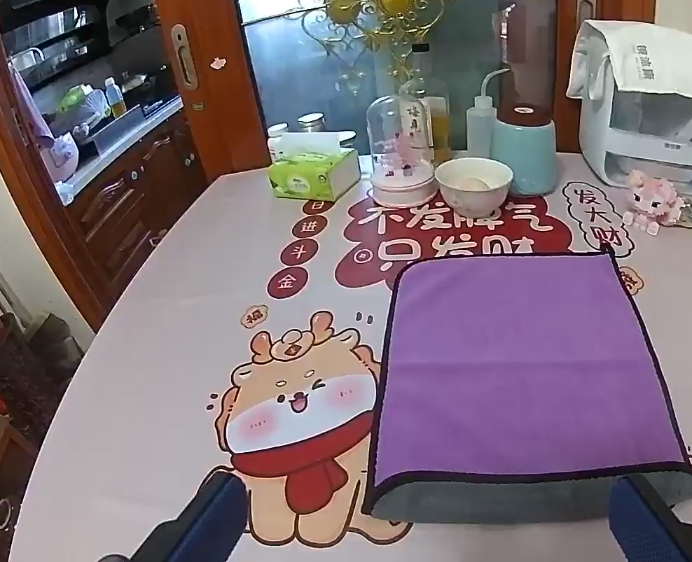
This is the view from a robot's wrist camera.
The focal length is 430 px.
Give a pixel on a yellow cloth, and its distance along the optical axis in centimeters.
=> There isn't a yellow cloth in this view.
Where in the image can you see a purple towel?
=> (517, 371)
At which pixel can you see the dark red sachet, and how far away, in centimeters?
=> This image doesn't seem to have a dark red sachet in it.
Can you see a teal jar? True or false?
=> true
